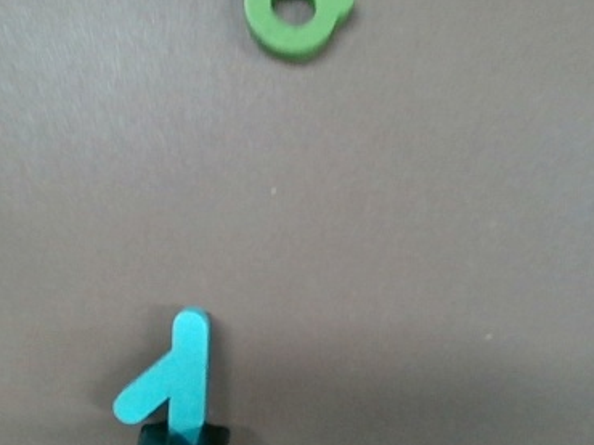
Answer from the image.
Query: Give the depth of point column 405, row 203 relative to the camera.
Result: ~6.5 in.
Query: i need the depth for point column 347, row 298
Result: ~6.5 in.
Query: What is the distance between the camera and point column 16, row 102?
Result: ~6.3 in.
Query: how far between point column 445, row 306 and point column 16, row 102
Result: ~4.9 in.
